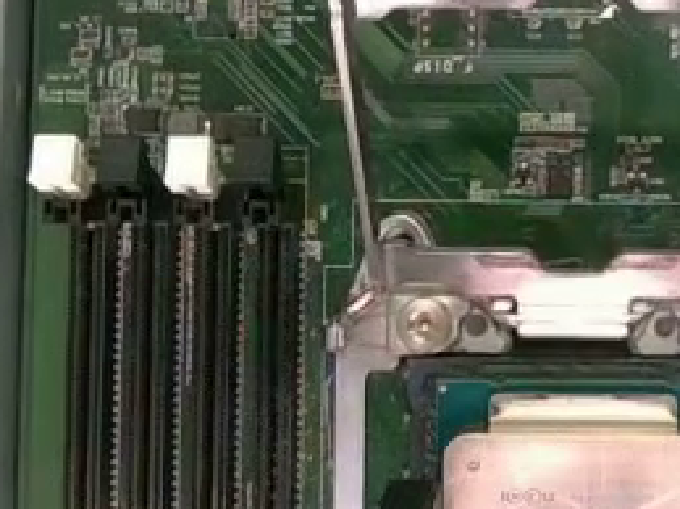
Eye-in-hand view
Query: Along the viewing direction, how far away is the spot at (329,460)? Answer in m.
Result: It's about 0.174 m away.
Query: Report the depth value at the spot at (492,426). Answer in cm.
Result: About 16.3 cm from the camera.
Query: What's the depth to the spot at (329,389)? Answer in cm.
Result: 17.3 cm, roughly.
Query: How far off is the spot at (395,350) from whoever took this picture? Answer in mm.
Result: It's about 169 mm away.
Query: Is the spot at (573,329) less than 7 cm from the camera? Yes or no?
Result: No.
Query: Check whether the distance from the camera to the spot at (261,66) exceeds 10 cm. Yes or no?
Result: Yes.
